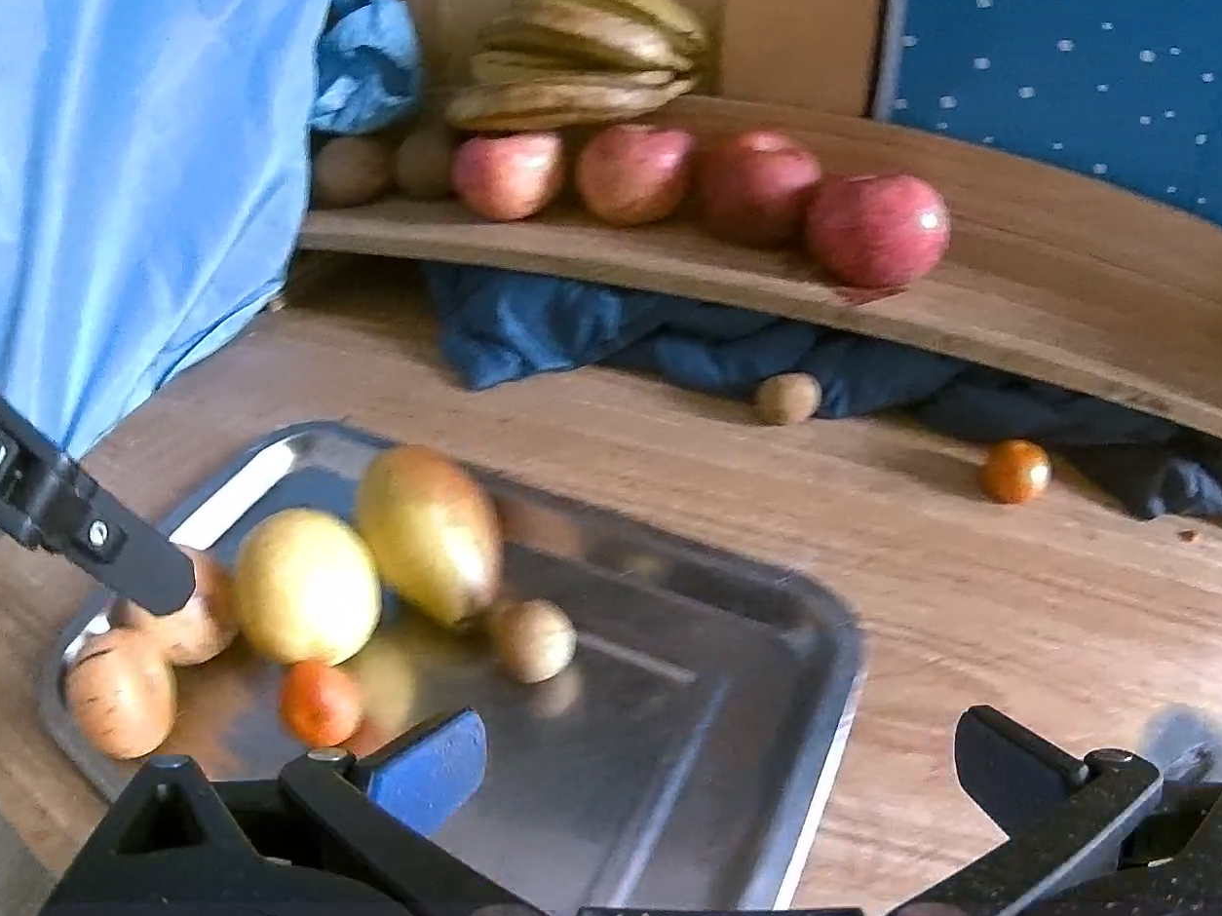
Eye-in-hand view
Check whether the width of the brown kiwi-like fruit at 537,641 is under 6 centimeters. (yes/no) Answer: Yes
In this picture, how far from the camera is the small orange fruit at 320,702? Measure in centimetres. Round it. Answer: ~21 centimeters
Length of the straight line joining the yellow round fruit at 308,588 and the small orange fruit at 320,702? Measure in centimetres. Round it. Answer: ~4 centimeters
depth check: the steel tray vs the loose brown fruit at 787,400, which is farther Answer: The loose brown fruit
The curved wooden shelf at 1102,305 or the yellow round fruit at 308,588, which one's closer? Answer: The yellow round fruit
